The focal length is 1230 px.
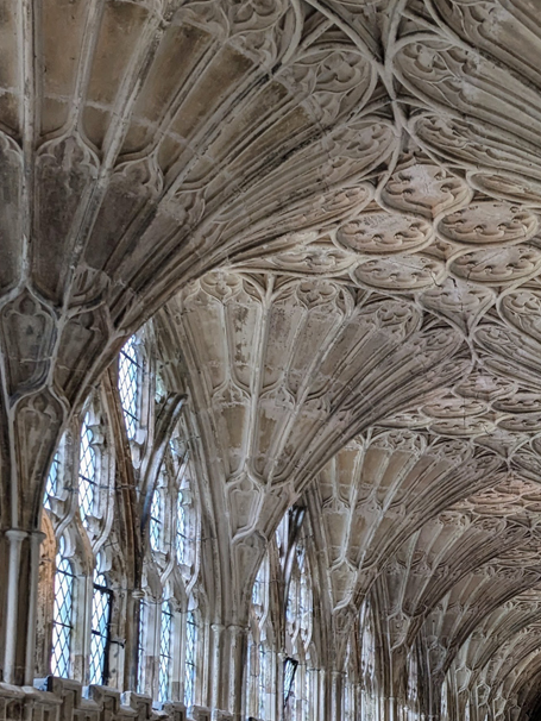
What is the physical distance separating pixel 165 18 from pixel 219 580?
747 centimetres

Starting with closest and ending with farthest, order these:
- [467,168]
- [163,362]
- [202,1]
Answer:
[202,1] → [467,168] → [163,362]

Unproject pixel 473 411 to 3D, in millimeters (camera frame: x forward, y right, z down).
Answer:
(18687, 3094, 760)

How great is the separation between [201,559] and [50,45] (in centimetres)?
717

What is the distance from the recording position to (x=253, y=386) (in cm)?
1507

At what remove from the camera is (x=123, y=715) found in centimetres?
1085

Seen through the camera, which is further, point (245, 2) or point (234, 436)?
point (234, 436)

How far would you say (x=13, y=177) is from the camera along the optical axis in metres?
9.96

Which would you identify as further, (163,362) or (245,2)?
(163,362)

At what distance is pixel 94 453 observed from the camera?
1261 cm

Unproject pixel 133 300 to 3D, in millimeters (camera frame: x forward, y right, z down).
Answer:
(10660, -1134, -482)

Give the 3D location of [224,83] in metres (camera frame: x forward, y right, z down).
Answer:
(10.16, -0.34, -2.14)

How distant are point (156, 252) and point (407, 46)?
2.64 meters

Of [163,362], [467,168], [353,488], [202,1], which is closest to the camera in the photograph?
[202,1]

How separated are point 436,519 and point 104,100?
1675 cm

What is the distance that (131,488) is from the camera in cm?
1303

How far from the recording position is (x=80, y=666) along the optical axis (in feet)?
37.4

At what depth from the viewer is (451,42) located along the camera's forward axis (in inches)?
384

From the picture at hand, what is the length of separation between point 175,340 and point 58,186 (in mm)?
4675

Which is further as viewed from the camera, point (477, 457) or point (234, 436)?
point (477, 457)

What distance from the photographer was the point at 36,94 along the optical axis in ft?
31.6

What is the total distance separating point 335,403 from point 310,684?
19.3ft

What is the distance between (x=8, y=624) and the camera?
31.0 feet
